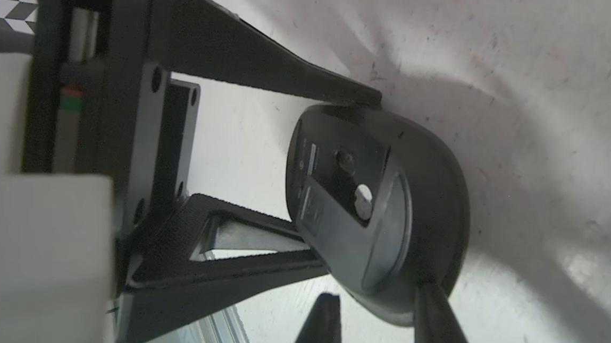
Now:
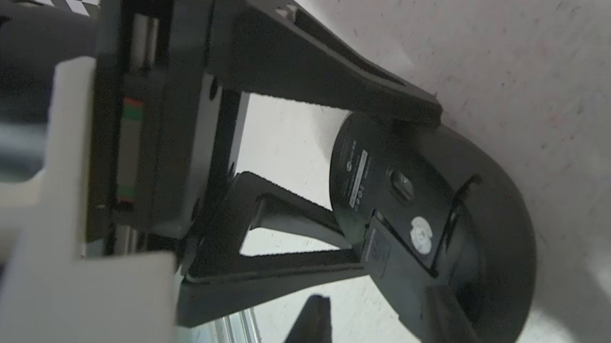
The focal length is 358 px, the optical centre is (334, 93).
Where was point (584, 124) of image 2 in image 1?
[500, 56]
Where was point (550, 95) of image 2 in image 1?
[469, 37]
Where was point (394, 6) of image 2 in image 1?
out of view
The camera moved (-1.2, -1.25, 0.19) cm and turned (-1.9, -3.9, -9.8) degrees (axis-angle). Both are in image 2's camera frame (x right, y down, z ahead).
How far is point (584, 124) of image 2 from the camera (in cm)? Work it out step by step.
Match in image 1: (500, 56)
Lens distortion: small
Without the rotation = (500, 56) rotated by (1.9, 3.9, 9.8) degrees = (536, 75)
Shift in y = 75 - 124 = -49 px
Pixels from centre = 75 - 93 = -18 px
Depth = (focal length * move down - pixels from centre * move ahead) / shift = (358 * (-1.25) - (-18) * 0.19) / (-49) = (-447.5 - (-3.42)) / (-49) = -444.08 / (-49) = 9.1 cm
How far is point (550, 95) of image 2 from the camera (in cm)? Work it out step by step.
Match in image 1: (469, 37)
Lens distortion: small
Without the rotation = (469, 37) rotated by (1.9, 3.9, 9.8) degrees = (507, 50)
Shift in y = 50 - 95 = -45 px
Pixels from centre = 50 - 93 = -43 px
Depth = (focal length * move down - pixels from centre * move ahead) / shift = (358 * (-1.25) - (-43) * 0.19) / (-45) = (-447.5 - (-8.17)) / (-45) = -439.33 / (-45) = 9.8 cm
